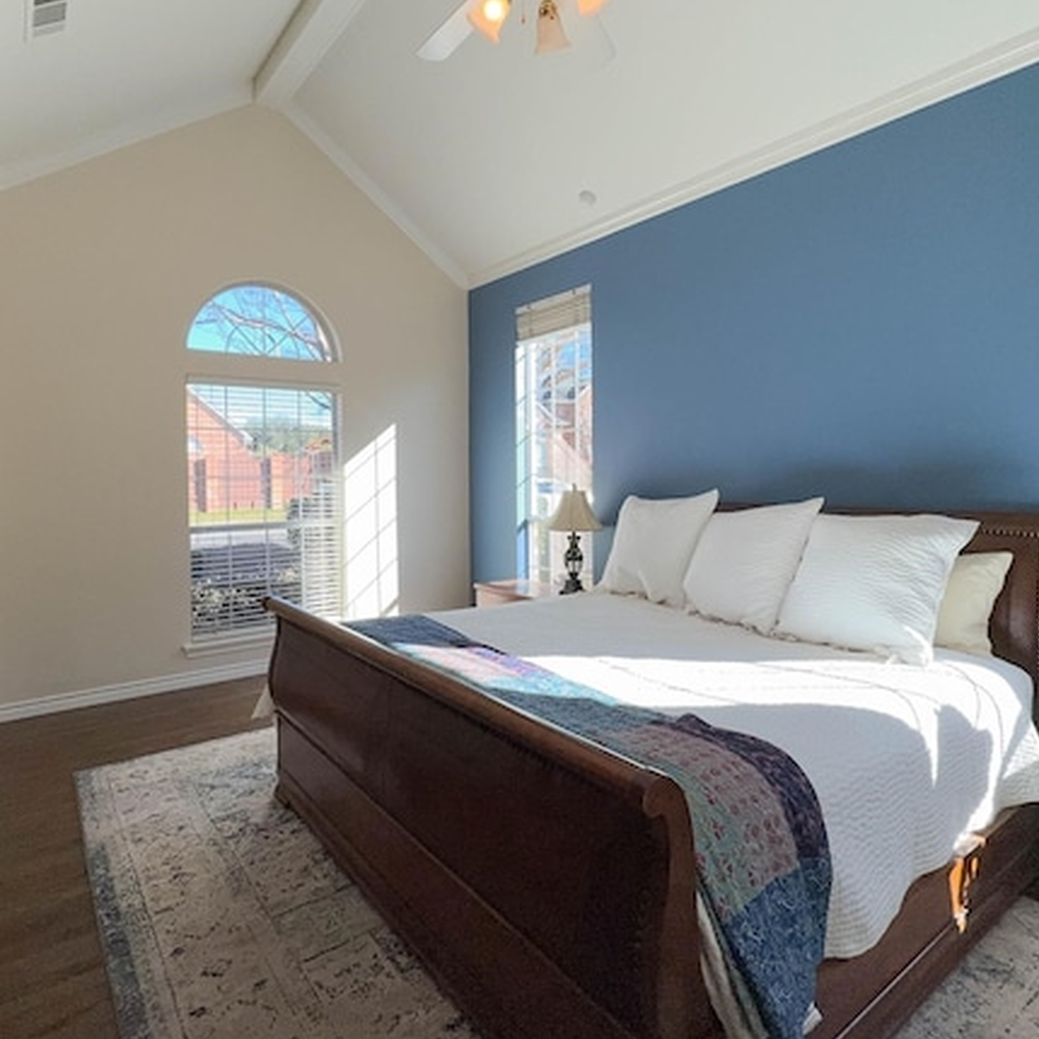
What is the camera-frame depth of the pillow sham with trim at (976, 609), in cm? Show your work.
Edges: (985, 552), (962, 653)
True span parallel to the image plane ≈ 35.3 cm
Apparent span = √((985 − 962)² + (653 − 552)²) = 104 px
Focal length ≈ 690 px
Depth = focal length × true span ÷ apparent span = 690 × 35.3 ÷ 104 = 234.2 cm
